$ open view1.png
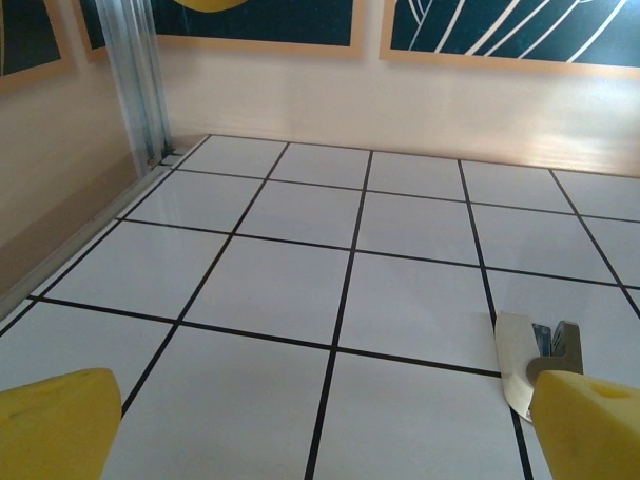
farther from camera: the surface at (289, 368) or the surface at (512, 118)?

The surface at (512, 118)

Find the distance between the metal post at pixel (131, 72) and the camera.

Approximately 0.458 meters

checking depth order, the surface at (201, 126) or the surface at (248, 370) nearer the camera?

The surface at (248, 370)

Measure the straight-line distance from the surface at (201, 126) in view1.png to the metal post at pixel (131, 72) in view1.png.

Approximately 0.095 meters

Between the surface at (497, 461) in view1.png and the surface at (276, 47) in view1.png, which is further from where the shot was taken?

The surface at (276, 47) in view1.png

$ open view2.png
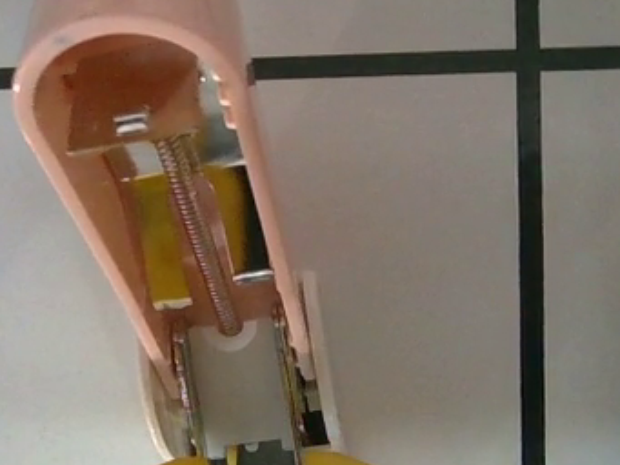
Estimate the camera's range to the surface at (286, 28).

Approximately 0.126 meters

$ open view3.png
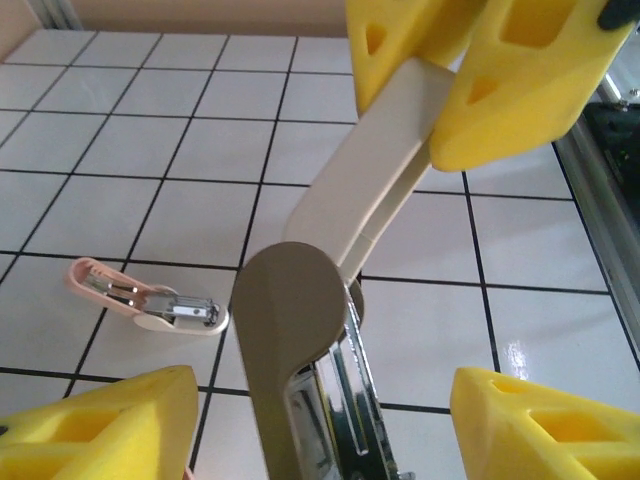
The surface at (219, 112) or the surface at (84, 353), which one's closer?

The surface at (84, 353)

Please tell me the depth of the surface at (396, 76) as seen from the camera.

Approximately 0.087 meters

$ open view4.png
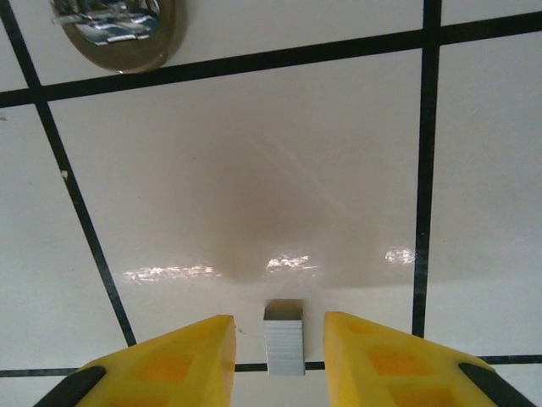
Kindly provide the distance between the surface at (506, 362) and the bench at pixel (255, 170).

Approximately 0.105 meters

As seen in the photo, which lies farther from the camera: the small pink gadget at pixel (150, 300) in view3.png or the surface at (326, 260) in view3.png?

The small pink gadget at pixel (150, 300) in view3.png

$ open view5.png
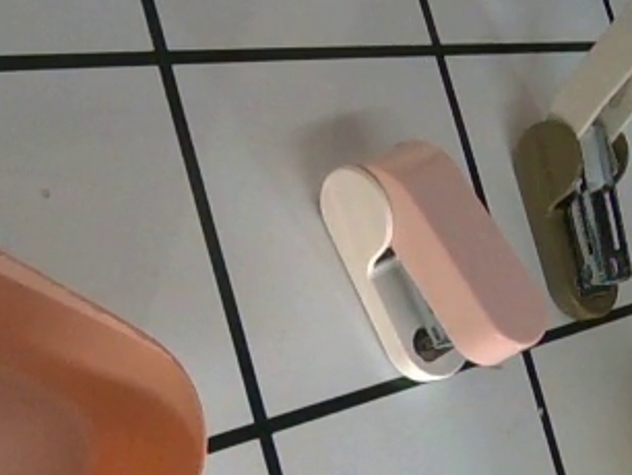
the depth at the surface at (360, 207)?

Approximately 0.219 meters

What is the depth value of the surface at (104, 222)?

Approximately 0.197 meters

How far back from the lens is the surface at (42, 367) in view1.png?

Approximately 0.232 meters

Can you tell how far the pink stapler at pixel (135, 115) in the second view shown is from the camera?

Approximately 0.066 meters

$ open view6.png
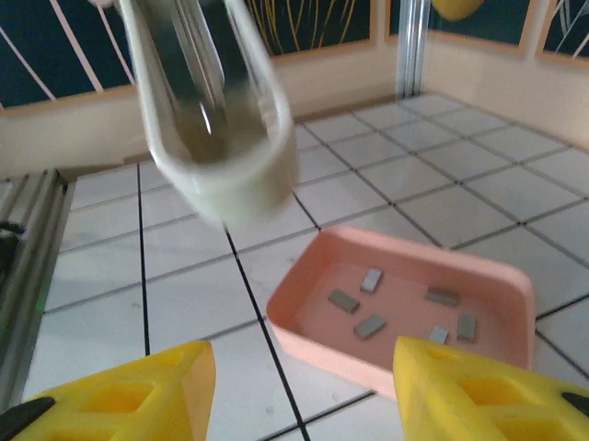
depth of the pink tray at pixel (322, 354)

Approximately 0.259 meters

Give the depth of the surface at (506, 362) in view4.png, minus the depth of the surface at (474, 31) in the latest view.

-0.511 meters

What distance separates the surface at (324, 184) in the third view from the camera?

Approximately 0.083 meters

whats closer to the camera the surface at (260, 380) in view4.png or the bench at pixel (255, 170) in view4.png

The bench at pixel (255, 170) in view4.png

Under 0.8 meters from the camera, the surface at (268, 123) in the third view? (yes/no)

Yes

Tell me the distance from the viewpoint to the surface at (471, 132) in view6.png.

Approximately 0.585 meters

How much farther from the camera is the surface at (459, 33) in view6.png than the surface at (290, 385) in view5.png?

0.439 meters

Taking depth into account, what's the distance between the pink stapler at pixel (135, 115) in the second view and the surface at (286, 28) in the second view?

Approximately 0.066 meters

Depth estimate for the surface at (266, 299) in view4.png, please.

Approximately 0.109 meters

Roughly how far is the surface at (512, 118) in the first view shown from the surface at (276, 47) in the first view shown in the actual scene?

Approximately 0.267 meters

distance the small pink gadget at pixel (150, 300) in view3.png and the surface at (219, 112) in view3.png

Approximately 0.260 meters

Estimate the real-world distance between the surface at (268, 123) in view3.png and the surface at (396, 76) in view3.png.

Approximately 0.381 meters

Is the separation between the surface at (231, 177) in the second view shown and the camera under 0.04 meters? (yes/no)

No

